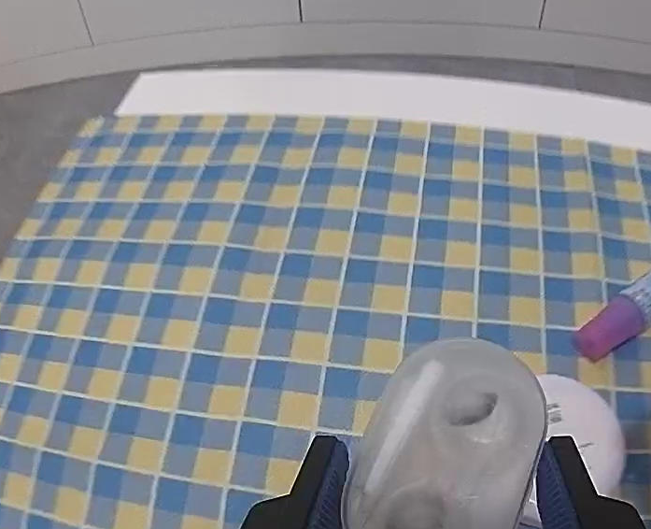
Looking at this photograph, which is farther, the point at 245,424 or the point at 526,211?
the point at 526,211

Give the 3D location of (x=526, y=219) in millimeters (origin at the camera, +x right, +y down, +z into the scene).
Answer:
(96, -23, 264)

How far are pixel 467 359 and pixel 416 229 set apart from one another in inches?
5.74

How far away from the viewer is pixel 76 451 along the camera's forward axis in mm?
217

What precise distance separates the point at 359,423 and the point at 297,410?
2.5cm

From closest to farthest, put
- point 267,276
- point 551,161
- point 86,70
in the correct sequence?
1. point 267,276
2. point 551,161
3. point 86,70

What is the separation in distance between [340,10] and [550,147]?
2.904ft

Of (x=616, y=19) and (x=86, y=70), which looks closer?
(x=616, y=19)

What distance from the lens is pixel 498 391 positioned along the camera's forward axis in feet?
0.39

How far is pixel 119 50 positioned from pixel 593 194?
1165 millimetres

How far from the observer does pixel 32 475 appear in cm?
21.2

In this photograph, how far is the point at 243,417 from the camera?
0.721ft

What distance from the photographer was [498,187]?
27.8cm

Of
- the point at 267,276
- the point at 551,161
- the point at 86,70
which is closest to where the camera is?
the point at 267,276

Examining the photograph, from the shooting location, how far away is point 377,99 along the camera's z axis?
327 mm

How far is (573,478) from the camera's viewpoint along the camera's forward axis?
3.59 inches

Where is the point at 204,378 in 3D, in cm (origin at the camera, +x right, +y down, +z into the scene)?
(-5.1, 4.6, 23.1)

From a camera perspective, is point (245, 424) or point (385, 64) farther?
point (385, 64)

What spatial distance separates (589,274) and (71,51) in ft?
4.14

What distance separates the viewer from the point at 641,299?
8.34 inches

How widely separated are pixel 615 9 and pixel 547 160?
0.92m

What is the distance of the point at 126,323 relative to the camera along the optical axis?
25.2cm

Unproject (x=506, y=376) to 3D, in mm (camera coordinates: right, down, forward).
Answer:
(40, 25, 122)
